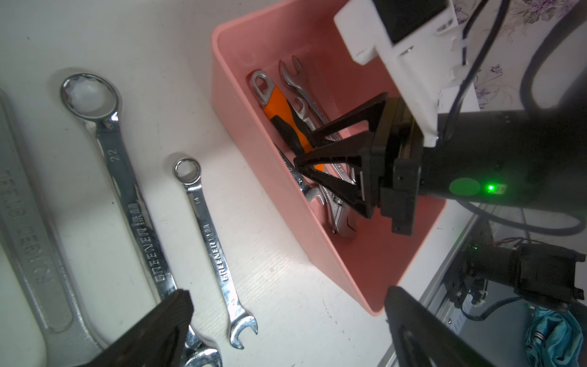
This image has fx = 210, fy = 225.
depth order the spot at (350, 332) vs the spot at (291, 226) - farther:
spot at (350, 332)
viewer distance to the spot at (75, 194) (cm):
14.6
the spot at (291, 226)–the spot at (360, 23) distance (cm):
16.6
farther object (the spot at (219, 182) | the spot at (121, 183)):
spot at (219, 182)
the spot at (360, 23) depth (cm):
10.8
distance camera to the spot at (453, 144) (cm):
13.3
